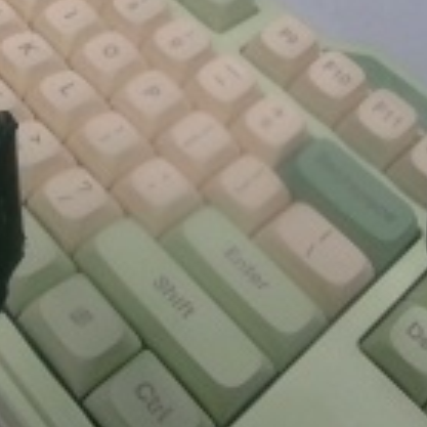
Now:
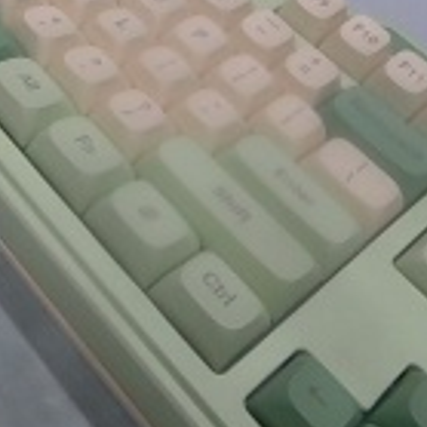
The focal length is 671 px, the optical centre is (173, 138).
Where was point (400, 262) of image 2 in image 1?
[366, 344]
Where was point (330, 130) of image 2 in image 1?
[292, 193]
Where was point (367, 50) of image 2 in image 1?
[338, 92]
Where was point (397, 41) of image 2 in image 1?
[376, 75]
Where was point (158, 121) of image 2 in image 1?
[98, 203]
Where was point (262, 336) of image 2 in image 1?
out of view
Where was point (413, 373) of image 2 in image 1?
out of view
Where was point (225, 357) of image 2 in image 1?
out of view
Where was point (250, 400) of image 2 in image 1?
out of view
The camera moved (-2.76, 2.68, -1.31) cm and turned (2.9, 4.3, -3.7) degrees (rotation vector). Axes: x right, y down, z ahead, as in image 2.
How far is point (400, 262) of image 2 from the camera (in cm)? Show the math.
In image 1: (366, 344)
Lens distortion: small
Without the rotation = (366, 344) rotated by (-2.9, -4.3, 3.7) degrees = (301, 388)
Disparity in y = 388 − 262 = 126 px
Pixels from centre = 388 − 138 = 250 px
Depth = (focal length × move down − pixels from centre × move ahead) / disparity = (671 × 2.68 − 250 × (-1.31)) / 126 = (1798.28 − (-327.5)) / 126 = 2125.78 / 126 = 16.9 cm
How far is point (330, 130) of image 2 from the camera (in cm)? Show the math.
In image 1: (292, 193)
Lens distortion: small
Without the rotation = (292, 193) rotated by (-2.9, -4.3, 3.7) degrees = (236, 233)
Disparity in y = 233 − 130 = 103 px
Pixels from centre = 233 − 138 = 95 px
Depth = (focal length × move down − pixels from centre × move ahead) / disparity = (671 × 2.68 − 95 × (-1.31)) / 103 = (1798.28 − (-124.45)) / 103 = 1922.73 / 103 = 18.7 cm
